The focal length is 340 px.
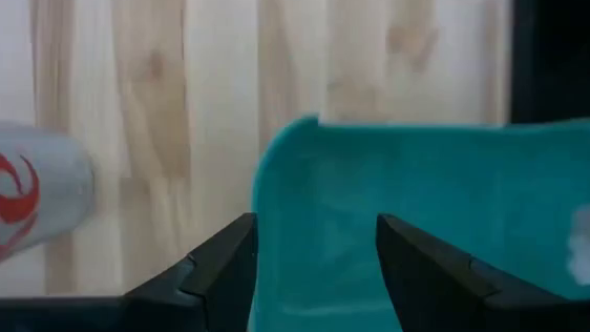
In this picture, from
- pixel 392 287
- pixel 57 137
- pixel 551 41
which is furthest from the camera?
pixel 551 41

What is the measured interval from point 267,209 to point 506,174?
176 mm

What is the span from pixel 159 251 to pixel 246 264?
0.152 meters

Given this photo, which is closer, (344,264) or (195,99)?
(195,99)

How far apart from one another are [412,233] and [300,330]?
0.170m

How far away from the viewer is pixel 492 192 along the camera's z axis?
251mm

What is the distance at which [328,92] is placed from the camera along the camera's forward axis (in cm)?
23.1

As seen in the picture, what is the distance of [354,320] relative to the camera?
0.778 ft

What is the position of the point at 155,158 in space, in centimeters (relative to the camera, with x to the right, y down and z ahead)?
(-8.7, -0.5, 21.0)

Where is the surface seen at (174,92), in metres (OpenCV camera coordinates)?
(-0.075, -0.045, 0.209)

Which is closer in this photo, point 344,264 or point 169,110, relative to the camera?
point 169,110

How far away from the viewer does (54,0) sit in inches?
7.51

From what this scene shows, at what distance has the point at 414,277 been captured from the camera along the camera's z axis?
8.0 cm

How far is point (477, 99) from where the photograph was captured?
0.256 meters

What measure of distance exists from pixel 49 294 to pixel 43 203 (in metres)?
0.089

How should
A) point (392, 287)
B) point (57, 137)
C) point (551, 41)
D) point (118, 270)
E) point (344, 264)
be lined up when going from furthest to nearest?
point (551, 41) → point (344, 264) → point (118, 270) → point (57, 137) → point (392, 287)

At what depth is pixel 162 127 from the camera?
209mm

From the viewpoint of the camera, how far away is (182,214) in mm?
216

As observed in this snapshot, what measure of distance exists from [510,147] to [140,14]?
0.266 meters

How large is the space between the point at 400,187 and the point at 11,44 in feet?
0.841

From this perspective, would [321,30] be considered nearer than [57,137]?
No

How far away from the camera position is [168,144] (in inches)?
8.29

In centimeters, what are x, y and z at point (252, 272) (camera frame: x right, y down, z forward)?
(-1.2, 2.9, 9.3)
